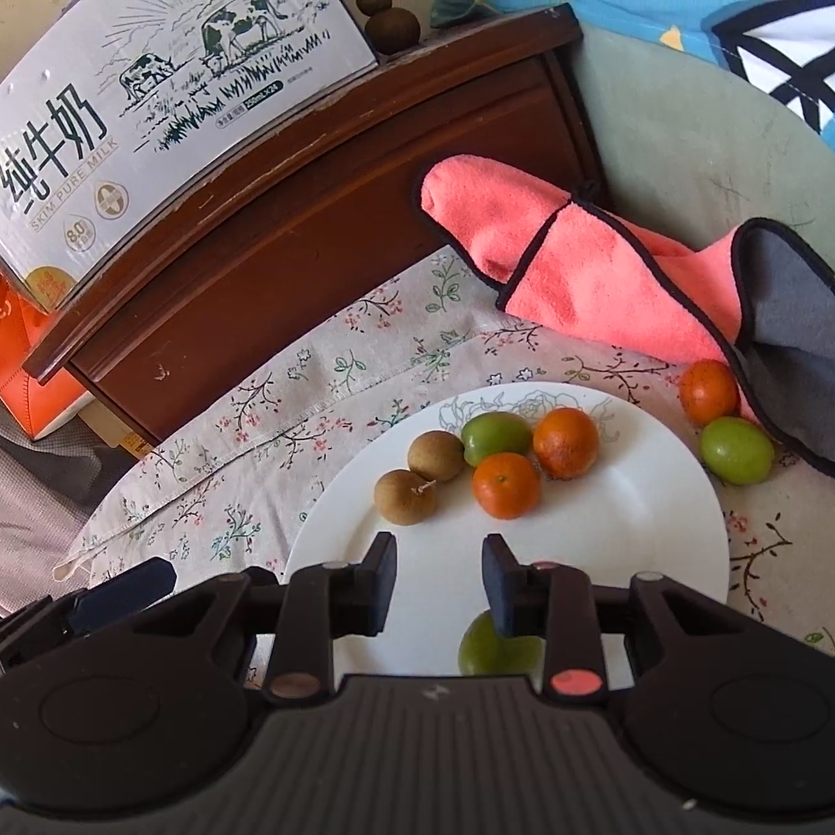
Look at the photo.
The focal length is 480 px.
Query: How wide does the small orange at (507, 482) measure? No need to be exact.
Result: 0.03m
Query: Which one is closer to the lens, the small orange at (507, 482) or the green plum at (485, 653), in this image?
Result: The green plum
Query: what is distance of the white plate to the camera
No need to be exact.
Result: 0.19m
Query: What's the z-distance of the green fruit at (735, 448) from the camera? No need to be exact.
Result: 0.17m
